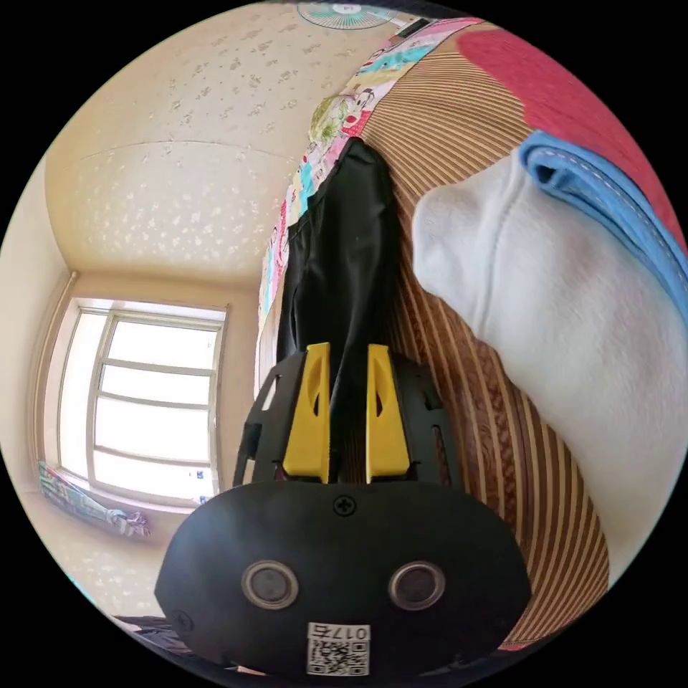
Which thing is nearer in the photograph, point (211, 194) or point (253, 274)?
point (211, 194)

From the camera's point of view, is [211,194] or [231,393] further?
[231,393]

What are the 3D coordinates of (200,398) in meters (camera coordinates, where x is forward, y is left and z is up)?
(1.413, 1.233, -0.397)

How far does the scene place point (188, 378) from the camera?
4.647ft

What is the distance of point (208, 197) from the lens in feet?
2.767

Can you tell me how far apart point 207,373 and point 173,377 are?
32.8cm

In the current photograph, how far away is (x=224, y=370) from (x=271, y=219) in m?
1.218

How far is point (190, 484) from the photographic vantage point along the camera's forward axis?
1.065 meters

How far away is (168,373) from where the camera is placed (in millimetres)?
1326

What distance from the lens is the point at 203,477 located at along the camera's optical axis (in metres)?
1.141

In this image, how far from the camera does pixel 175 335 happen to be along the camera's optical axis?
148.4 cm

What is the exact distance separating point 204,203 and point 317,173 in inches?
37.11

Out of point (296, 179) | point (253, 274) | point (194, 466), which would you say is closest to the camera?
point (296, 179)

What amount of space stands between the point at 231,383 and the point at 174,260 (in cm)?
116.7

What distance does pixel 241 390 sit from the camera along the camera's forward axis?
149.8cm

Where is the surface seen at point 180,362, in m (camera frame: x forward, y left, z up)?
(1.422, 1.469, -0.103)

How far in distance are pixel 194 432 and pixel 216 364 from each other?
607mm

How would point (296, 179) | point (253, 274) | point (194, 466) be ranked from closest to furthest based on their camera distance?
1. point (296, 179)
2. point (194, 466)
3. point (253, 274)

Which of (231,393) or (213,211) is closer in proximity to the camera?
(213,211)

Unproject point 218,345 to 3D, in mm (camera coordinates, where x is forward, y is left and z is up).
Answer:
(1560, 1113, 56)

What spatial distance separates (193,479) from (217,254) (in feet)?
5.898

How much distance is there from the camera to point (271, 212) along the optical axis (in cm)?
108.5

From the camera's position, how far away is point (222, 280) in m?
1.582
